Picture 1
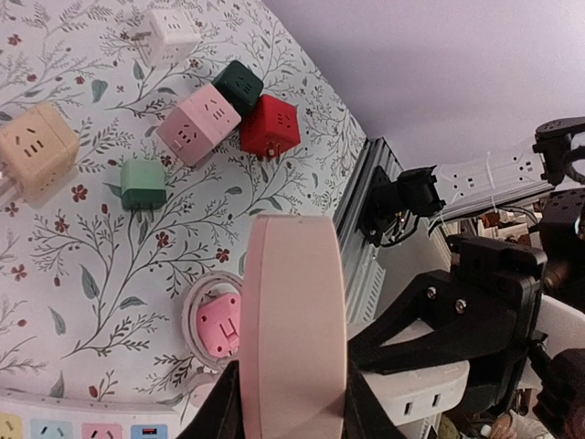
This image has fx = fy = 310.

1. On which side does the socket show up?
left
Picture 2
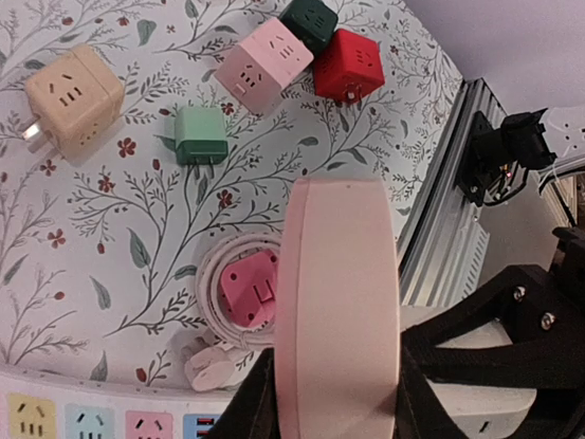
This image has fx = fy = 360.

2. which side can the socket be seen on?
left
